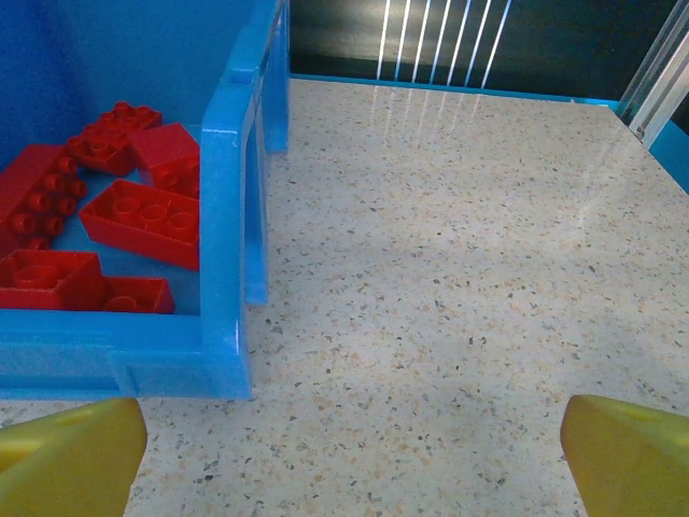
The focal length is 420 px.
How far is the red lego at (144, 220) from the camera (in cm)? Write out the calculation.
Actual size ≈ 3.6 cm
Edges: (135, 253), (153, 188)
Apparent size = √((153 - 135)² + (253 - 188)²) = 67 px
Depth = focal length × actual size / apparent size = 420 × 3.6 / 67 = 22.6 cm
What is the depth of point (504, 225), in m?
0.271
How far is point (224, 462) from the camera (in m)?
0.159
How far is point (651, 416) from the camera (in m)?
0.078
